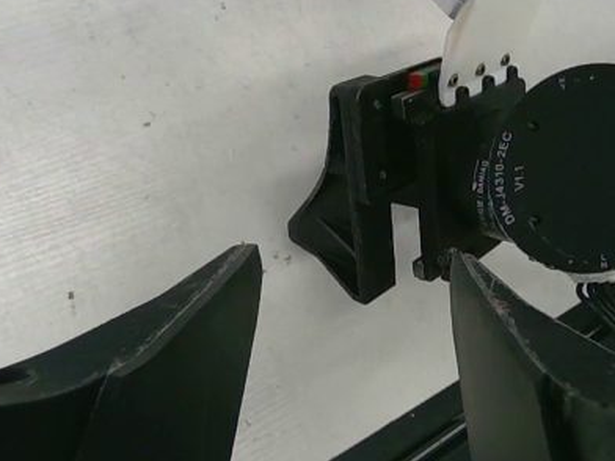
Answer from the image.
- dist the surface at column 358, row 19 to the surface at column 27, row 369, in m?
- 0.351 meters.
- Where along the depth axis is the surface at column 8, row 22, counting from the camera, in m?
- 0.327 meters.
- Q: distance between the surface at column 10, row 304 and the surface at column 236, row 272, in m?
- 0.228 meters.
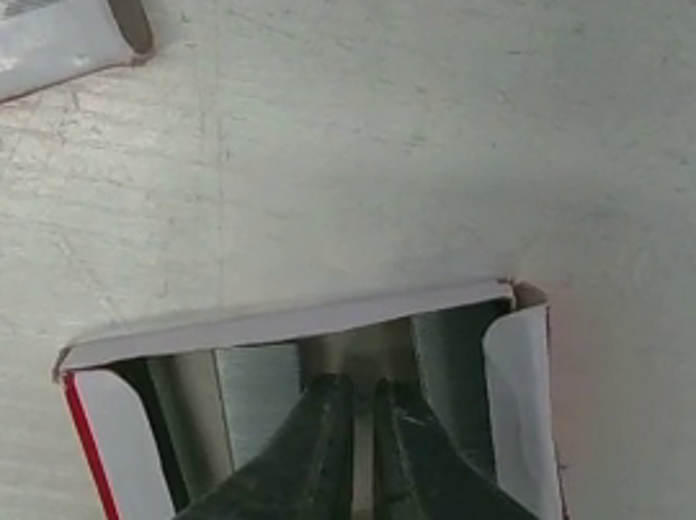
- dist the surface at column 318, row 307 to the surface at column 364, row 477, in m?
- 0.030 meters.
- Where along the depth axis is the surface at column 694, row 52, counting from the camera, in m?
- 0.135 meters.
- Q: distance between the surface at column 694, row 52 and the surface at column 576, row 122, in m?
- 0.018 meters.
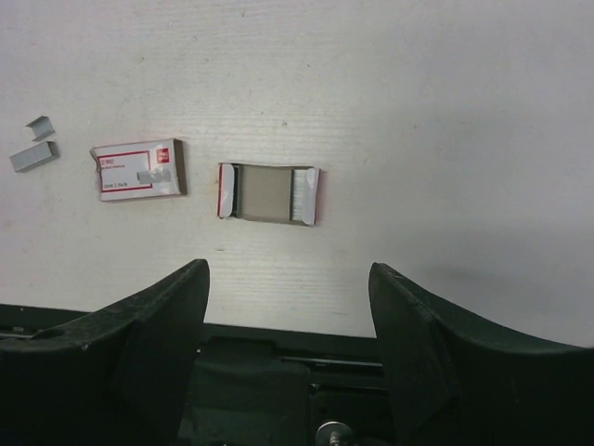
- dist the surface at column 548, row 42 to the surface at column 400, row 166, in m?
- 0.114 meters.
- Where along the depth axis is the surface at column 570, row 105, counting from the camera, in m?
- 0.223 meters.
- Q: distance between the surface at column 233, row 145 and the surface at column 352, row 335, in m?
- 0.158 meters.
